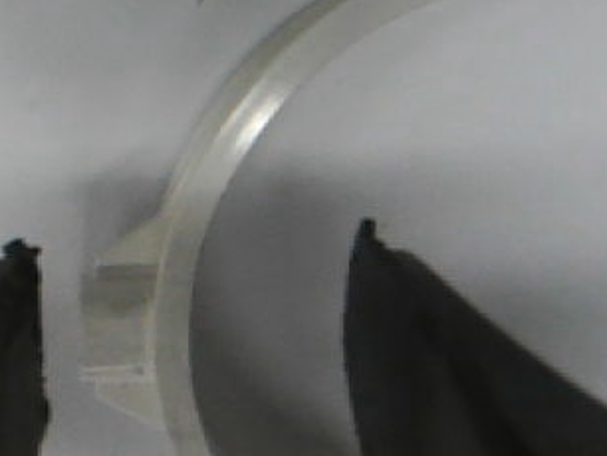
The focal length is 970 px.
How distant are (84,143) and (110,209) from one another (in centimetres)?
1.3

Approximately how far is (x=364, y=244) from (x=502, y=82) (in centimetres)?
6.5

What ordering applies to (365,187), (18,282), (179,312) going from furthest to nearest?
(365,187) > (179,312) > (18,282)

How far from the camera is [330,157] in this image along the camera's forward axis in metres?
0.179

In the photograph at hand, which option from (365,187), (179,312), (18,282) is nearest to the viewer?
(18,282)

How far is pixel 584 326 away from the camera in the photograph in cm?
19.8

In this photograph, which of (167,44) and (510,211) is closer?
(167,44)

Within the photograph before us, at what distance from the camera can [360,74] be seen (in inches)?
6.96

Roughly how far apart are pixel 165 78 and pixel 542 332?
0.284 feet

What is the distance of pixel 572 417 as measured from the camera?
87 millimetres

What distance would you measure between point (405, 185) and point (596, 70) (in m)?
0.041

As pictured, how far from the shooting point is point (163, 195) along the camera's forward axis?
17.0 centimetres

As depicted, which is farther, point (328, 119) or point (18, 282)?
point (328, 119)

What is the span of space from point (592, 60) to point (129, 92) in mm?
86

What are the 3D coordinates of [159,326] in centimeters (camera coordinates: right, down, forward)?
(-2.3, 1.6, 16.0)

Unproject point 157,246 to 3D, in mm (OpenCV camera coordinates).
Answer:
(-24, 3, 161)

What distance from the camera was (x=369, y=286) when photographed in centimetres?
12.5

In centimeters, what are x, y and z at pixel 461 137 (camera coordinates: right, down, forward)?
(2.9, -1.7, 18.4)

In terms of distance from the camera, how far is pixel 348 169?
0.180m

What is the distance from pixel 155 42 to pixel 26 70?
0.023m

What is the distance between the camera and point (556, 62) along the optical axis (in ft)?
0.605

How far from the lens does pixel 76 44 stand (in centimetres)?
16.4

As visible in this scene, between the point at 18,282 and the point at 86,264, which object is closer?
the point at 18,282
